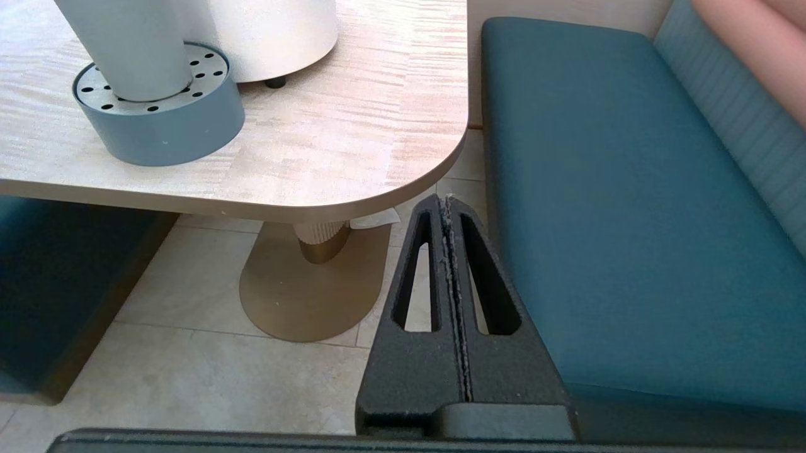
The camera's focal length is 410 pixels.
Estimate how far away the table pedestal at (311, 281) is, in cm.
113.0
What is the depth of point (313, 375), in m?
0.941
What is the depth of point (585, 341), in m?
0.549
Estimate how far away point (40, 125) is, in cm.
35.2
